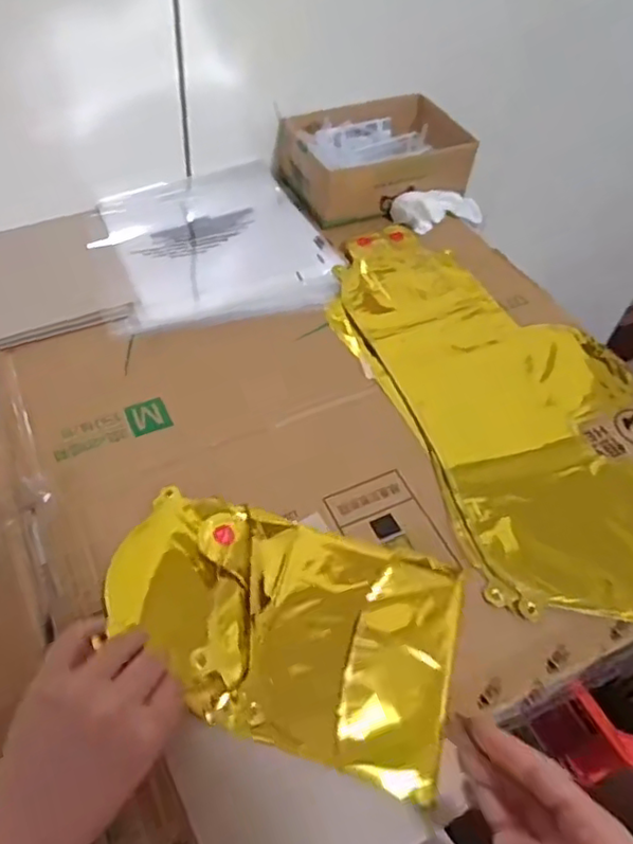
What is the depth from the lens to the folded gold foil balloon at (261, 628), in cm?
42.3
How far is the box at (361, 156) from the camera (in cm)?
72.7
